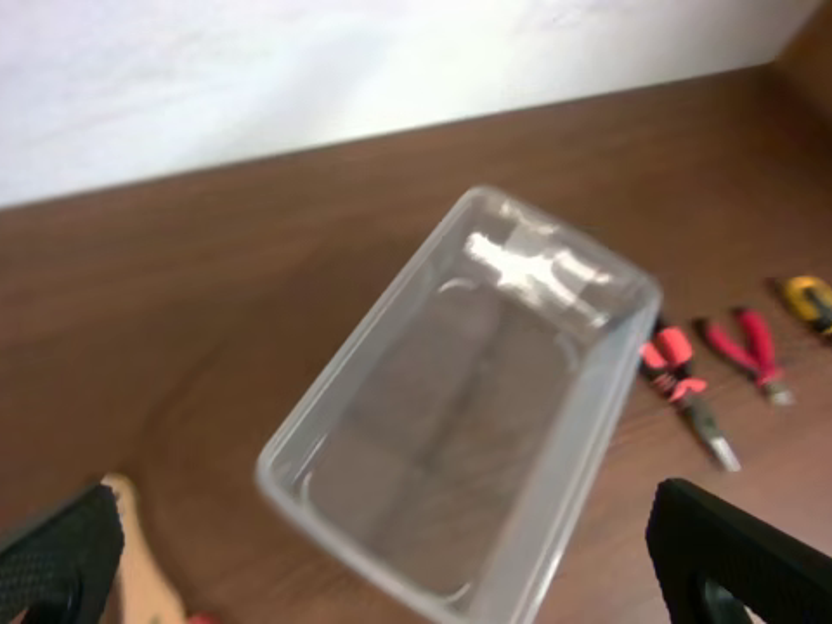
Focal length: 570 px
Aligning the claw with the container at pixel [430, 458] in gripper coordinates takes 3.5 centimetres right and 23.8 centimetres down.
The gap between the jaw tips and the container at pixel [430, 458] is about 37.8 centimetres.
